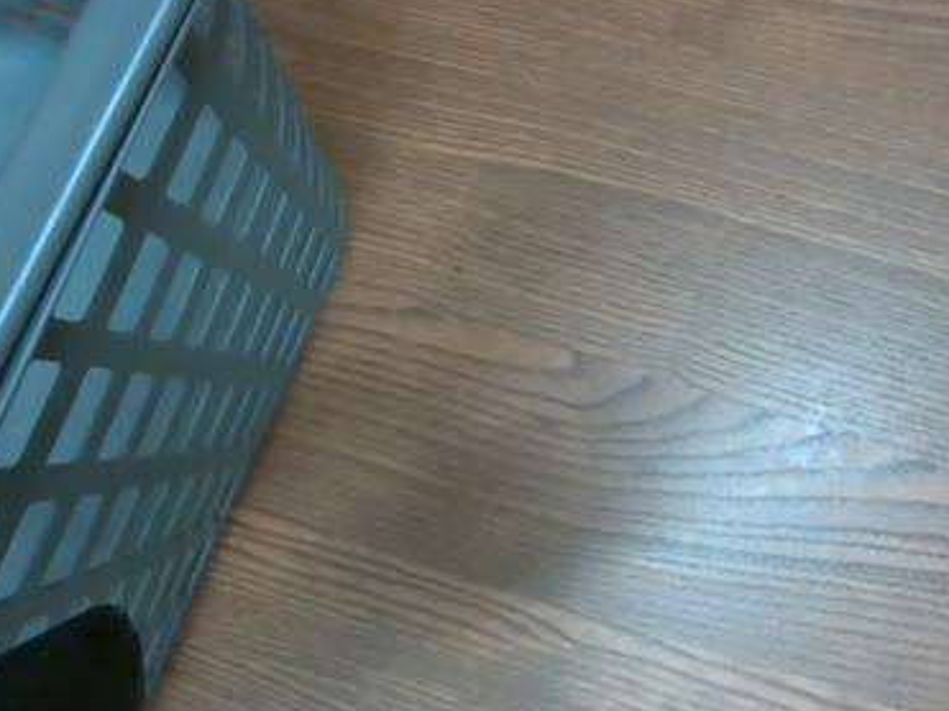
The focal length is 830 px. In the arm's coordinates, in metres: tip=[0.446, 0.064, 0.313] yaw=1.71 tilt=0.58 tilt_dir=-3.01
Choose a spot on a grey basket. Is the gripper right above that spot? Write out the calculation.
Grey basket: pixel (44, 218)
Spot straight below the gripper: (559, 508)
Gap right in the picture ≈ -0.094 m
Gap up in the picture ≈ 0.066 m
Picture right, in the arm's axes = (cos(yaw), sin(yaw)) = (cos(1.71), sin(1.71)) = (-0.139, 0.990)
Picture up, in the arm's axes = (-sin(yaw), cos(yaw)) = (-0.990, -0.139)
Move = gap right · picture right + gap up · picture up = -0.094 · (-0.139, 0.990) + 0.066 · (-0.990, -0.139) = (-0.052, -0.102) m
Target = tip + move = (0.446, 0.064) + (-0.052, -0.102) = (0.394, -0.038) m
Distance to move = √((-0.052)² + (-0.102)²) = 0.114 m
Lined up (within 0.02 m)? 0.114 ≥ 0.02, so no
